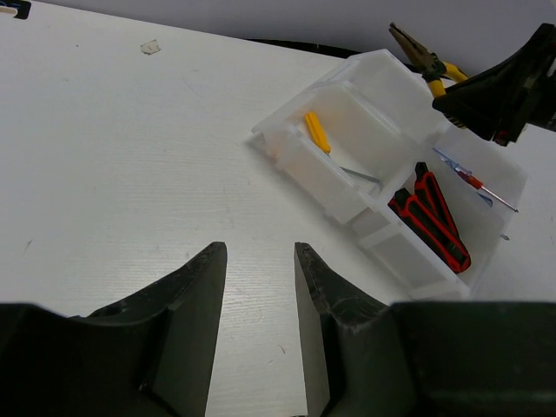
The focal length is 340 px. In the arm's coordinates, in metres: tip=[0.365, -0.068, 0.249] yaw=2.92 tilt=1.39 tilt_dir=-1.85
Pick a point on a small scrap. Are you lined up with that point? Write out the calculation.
Small scrap: at (149, 48)
Going straight down, the gripper lands at: (196, 331)
Error right in the image ~ -0.110 m
Error up in the image ~ 0.375 m
Image right, in the arm's axes = (cos(yaw), sin(yaw)) = (cos(2.92), sin(2.92)) = (-0.976, 0.220)
Image up, in the arm's axes = (-sin(yaw), cos(yaw)) = (-0.220, -0.976)
Move = error right * image right + error up * image up = -0.110 * (-0.976, 0.220) + 0.375 * (-0.220, -0.976) = (0.025, -0.390) m
New position = tip + move = (0.365, -0.068) + (0.025, -0.390) = (0.390, -0.458) m
Length of the move = sqrt(0.025**2 + (-0.390)**2) = 0.391 m
Lined up (within 0.02 m)? 0.391 >= 0.02, so no
